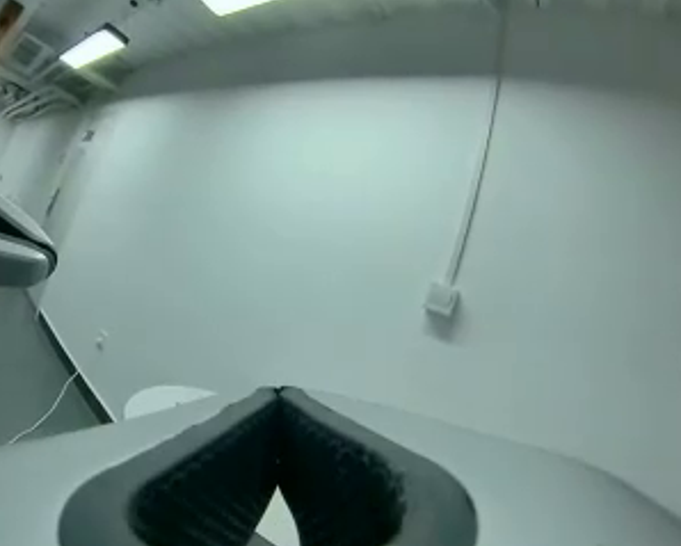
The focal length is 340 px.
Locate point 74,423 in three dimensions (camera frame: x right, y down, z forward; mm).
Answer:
(-1422, 898, 1546)

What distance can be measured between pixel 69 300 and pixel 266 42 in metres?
2.314

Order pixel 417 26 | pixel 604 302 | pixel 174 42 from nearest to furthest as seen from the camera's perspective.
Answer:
pixel 604 302
pixel 417 26
pixel 174 42

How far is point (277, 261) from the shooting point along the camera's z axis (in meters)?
1.383

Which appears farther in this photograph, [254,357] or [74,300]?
[74,300]

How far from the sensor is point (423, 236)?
3.794ft

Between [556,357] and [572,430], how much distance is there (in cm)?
20.9

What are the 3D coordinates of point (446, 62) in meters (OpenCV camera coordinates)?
(0.459, -0.839, 1.235)

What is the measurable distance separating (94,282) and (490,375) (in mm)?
2324

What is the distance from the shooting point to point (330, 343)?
3.996 feet

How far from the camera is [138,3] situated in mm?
1619

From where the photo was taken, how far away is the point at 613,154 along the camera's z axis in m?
0.928

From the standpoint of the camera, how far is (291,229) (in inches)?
54.80

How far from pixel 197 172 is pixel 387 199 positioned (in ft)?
3.692

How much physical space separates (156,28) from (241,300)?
216.5cm

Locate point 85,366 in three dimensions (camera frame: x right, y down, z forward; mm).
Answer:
(-1589, 659, 1859)

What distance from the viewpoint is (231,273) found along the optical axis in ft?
4.845

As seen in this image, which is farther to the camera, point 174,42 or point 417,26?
point 174,42

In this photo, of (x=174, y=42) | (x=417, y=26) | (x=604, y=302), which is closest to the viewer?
(x=604, y=302)

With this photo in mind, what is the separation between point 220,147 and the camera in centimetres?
171.2

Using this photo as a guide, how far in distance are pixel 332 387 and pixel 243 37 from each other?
215.3cm

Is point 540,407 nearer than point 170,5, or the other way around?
point 540,407

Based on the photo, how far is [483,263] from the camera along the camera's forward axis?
1.060 metres
